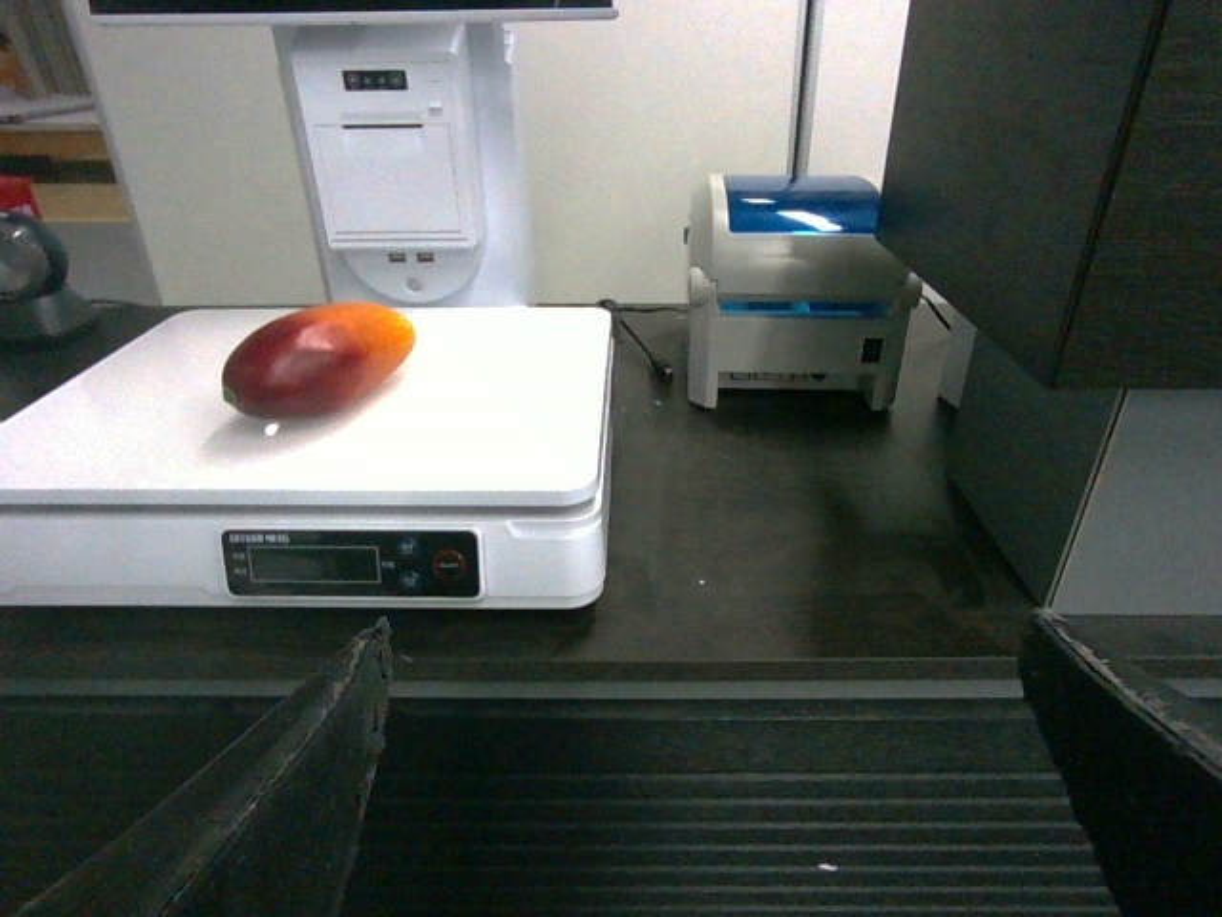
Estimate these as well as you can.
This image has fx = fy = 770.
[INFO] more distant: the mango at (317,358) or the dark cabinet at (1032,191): the mango
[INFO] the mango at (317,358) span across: 6.4 centimeters
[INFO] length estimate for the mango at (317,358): 11.1 centimeters
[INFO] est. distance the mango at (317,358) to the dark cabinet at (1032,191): 35.7 centimeters
